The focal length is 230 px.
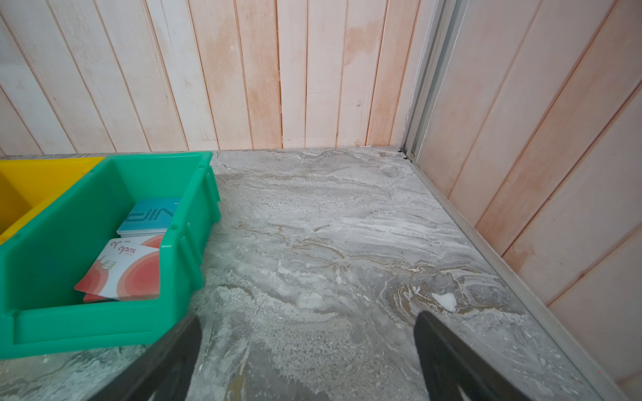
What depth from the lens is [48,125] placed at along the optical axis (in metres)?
0.431

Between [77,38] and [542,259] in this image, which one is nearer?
[542,259]

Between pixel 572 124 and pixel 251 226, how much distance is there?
0.367 meters

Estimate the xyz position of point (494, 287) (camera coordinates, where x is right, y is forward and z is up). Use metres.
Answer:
(0.191, 0.227, -0.086)

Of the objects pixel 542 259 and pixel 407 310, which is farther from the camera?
pixel 542 259

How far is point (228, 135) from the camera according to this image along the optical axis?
1.546 feet

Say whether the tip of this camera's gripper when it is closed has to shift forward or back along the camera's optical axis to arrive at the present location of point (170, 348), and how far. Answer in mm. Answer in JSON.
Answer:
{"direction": "back", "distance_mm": 20}

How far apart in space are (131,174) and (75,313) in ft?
0.509

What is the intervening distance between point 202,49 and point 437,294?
1.592ft

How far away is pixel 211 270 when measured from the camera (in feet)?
0.784

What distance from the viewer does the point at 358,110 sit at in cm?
46.4

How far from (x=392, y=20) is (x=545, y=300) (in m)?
0.440

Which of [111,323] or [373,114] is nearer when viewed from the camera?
[111,323]

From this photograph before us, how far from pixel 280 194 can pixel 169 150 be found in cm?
30.0

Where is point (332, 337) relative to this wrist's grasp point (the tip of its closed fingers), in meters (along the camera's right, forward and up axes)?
(0.023, 0.096, -0.062)

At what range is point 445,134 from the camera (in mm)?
411

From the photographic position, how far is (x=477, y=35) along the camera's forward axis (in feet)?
1.094

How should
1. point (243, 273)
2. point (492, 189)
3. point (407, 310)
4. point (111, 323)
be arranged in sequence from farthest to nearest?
1. point (492, 189)
2. point (243, 273)
3. point (407, 310)
4. point (111, 323)

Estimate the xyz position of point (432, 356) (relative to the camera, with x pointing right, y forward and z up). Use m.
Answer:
(0.047, 0.083, -0.055)

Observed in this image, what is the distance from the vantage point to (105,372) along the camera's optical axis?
170 millimetres

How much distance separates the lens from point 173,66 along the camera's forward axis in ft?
1.311

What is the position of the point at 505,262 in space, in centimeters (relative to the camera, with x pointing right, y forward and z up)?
(27.4, 30.6, -8.3)

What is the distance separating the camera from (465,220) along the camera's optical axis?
1.220 feet

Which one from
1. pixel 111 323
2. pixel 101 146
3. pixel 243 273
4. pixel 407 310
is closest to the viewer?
pixel 111 323

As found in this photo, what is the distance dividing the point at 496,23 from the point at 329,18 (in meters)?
0.241

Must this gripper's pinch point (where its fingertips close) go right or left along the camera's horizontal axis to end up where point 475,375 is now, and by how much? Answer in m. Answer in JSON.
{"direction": "right", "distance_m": 0.048}

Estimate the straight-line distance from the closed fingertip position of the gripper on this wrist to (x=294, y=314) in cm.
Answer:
12.2
